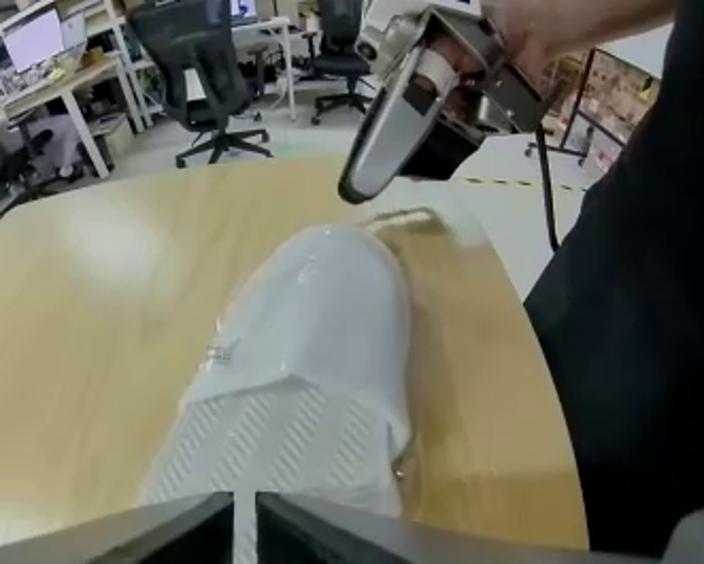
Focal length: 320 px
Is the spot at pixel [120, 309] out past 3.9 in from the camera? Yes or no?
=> yes
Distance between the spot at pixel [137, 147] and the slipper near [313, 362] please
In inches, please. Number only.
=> 116.1
